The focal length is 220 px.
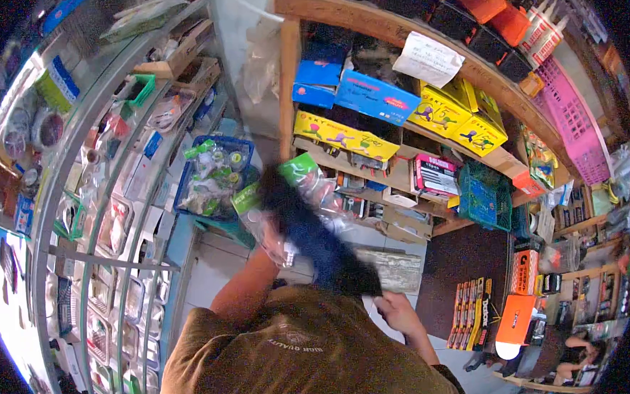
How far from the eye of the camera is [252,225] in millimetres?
362

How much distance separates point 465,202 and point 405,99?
532mm

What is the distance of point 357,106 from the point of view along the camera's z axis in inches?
19.92

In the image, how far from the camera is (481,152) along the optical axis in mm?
518

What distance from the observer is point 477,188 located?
731mm

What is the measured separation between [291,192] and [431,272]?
1232 millimetres

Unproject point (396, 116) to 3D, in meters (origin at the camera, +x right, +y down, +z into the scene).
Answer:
(0.202, -0.197, 0.493)

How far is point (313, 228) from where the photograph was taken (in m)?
0.380

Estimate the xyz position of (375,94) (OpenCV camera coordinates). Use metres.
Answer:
(0.136, -0.230, 0.446)

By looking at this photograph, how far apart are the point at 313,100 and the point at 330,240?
0.321 meters

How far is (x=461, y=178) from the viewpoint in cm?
73.3

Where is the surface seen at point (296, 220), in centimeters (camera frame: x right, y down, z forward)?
(-3.2, 4.0, 37.8)

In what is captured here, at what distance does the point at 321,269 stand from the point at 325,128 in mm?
428

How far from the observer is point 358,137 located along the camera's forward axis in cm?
62.1

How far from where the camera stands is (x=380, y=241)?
52.84 inches

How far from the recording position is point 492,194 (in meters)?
0.737
